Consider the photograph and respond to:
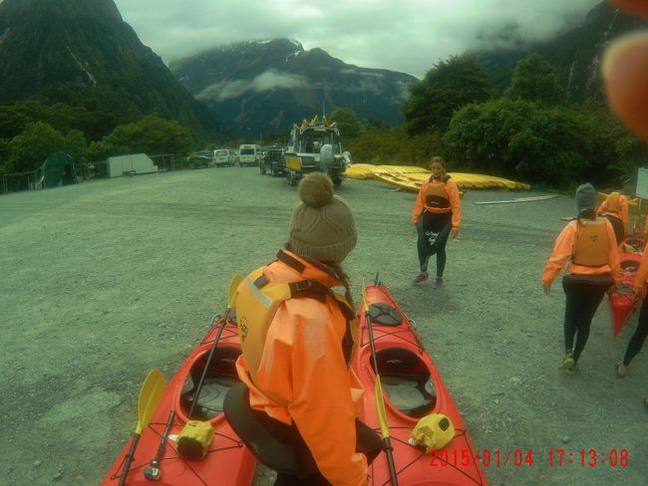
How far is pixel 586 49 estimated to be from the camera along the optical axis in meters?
35.5

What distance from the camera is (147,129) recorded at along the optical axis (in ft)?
141

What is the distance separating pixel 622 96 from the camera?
1.22m

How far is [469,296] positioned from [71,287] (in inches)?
224

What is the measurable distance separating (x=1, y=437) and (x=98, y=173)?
30.2 metres

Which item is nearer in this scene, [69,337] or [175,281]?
[69,337]

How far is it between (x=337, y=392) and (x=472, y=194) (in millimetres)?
16623

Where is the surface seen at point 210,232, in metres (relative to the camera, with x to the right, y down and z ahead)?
(-2.49, -0.23, 10.38)

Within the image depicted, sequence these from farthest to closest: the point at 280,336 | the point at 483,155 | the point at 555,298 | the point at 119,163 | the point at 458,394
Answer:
the point at 119,163 > the point at 483,155 > the point at 555,298 > the point at 458,394 > the point at 280,336

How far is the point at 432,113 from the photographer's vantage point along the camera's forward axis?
29953 mm

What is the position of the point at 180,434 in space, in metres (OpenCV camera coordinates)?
(-0.80, 1.07, 2.62)

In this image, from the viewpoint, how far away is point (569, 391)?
13.5 feet

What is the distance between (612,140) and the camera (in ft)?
64.4

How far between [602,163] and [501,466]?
21.1 m

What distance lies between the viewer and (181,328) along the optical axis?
543 centimetres

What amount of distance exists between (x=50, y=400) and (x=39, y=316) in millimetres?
2237

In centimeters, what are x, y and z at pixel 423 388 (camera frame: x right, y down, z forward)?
(78, 116, 374)

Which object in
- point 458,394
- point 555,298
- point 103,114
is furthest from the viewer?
point 103,114

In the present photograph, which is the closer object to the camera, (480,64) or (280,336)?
(280,336)

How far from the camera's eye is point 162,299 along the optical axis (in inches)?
249

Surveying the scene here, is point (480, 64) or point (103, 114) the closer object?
point (480, 64)

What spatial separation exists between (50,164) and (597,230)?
89.1ft

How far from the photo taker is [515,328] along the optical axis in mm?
5414
